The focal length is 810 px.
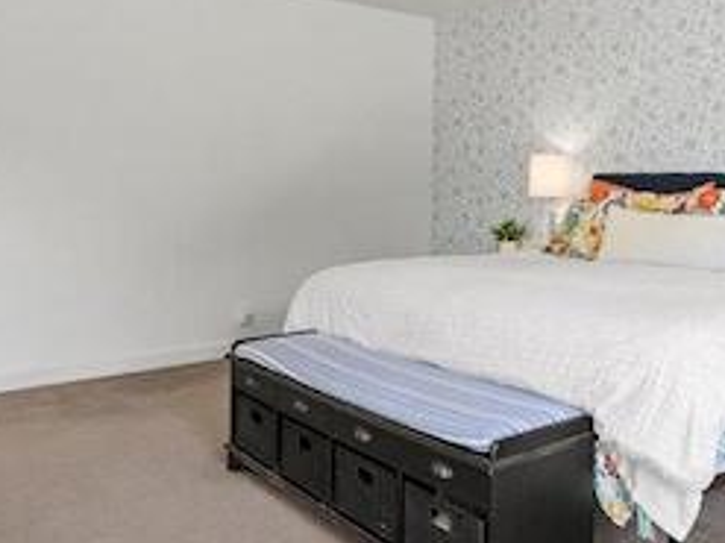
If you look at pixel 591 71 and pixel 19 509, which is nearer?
pixel 19 509

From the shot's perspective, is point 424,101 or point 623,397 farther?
point 424,101

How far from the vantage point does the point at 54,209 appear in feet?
15.0

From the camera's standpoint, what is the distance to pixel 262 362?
119 inches

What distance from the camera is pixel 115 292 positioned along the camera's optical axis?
190 inches

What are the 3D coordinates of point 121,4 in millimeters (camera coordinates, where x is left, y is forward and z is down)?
(1326, 4637, -1515)

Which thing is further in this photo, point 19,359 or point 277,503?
point 19,359

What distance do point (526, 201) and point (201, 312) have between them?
221 centimetres

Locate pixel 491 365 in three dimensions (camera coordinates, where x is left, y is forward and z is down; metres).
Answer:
(-0.41, 2.48, 0.29)

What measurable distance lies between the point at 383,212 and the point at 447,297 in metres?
3.13

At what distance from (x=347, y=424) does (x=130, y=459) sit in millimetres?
1304

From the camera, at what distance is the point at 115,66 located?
15.3 ft

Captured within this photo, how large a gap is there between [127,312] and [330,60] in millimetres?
2099

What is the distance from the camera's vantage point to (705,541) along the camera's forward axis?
252 cm

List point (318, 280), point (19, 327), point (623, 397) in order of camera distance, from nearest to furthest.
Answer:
1. point (623, 397)
2. point (318, 280)
3. point (19, 327)

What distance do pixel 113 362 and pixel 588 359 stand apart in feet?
10.9

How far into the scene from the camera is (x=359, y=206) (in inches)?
225

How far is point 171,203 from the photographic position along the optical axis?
4945mm

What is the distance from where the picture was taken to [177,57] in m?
4.85

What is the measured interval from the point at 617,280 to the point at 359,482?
1311mm

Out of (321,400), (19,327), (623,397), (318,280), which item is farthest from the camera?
(19,327)

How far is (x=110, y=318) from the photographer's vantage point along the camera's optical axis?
15.8ft

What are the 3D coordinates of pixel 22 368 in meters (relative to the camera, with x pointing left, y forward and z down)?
(1.77, 4.55, 0.50)
